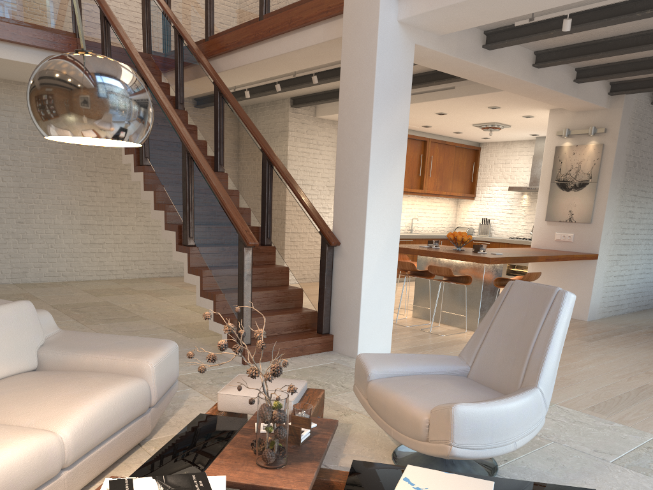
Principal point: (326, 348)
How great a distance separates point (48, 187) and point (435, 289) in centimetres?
600

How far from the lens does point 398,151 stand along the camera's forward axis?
492 cm

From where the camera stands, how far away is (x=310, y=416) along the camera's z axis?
274cm

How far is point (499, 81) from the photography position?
19.5 feet

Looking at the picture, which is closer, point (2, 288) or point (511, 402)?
point (511, 402)

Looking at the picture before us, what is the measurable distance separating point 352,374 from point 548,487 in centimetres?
263

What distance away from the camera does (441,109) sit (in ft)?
26.6

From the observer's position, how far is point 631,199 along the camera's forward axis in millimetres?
7727

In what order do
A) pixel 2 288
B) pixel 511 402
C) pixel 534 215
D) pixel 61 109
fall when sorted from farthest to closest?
pixel 534 215, pixel 2 288, pixel 511 402, pixel 61 109

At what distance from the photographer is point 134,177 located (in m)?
6.08

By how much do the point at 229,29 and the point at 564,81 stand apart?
389 cm

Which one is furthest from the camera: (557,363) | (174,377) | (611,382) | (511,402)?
(611,382)

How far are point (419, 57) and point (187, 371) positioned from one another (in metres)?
3.59

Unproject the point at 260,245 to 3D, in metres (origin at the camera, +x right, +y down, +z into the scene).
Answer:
(-0.71, -1.11, 5.97)

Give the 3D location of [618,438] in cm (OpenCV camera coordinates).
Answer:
(189, 58, 359)

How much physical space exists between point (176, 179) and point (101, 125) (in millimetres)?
4249

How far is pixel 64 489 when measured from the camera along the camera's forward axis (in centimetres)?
239

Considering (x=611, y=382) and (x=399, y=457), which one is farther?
(x=611, y=382)

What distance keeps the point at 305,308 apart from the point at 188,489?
394 cm

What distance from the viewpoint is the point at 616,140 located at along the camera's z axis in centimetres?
711

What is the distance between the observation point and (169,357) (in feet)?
10.7

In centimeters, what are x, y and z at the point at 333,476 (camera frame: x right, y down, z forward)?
(3, 51, 223)

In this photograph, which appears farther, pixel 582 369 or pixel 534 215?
pixel 534 215
